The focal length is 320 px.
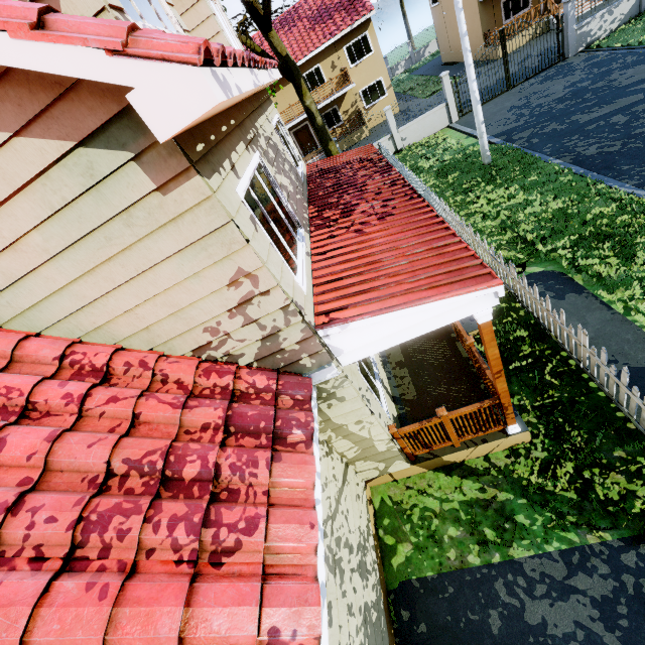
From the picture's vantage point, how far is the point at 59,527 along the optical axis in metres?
2.20

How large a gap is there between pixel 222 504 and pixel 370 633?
292cm

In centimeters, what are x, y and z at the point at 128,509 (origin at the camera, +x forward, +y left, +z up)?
(238, 143, -138)

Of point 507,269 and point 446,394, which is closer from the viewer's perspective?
point 446,394

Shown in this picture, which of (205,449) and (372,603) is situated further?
(372,603)

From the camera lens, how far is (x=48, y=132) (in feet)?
7.65

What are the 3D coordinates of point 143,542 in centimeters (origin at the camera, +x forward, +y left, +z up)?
(230, 128, -157)

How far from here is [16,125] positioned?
229 centimetres

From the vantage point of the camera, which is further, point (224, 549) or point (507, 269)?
point (507, 269)

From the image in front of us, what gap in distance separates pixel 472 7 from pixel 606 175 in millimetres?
24361

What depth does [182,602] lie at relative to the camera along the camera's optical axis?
2061mm

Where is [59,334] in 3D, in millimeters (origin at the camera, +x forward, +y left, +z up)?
(3459, 2816, -124)

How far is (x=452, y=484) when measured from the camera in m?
5.47

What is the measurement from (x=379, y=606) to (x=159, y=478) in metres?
3.75

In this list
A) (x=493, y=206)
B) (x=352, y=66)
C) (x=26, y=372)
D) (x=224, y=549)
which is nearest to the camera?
(x=224, y=549)

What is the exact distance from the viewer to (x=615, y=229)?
7.64 metres

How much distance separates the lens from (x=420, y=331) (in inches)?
149

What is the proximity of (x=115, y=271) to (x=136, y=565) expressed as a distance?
2.41 meters

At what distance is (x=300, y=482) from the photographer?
2928 mm

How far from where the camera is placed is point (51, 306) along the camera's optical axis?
325cm

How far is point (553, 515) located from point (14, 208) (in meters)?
7.18

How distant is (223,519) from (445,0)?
130ft

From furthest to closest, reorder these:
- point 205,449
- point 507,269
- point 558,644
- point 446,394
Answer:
point 507,269
point 446,394
point 558,644
point 205,449
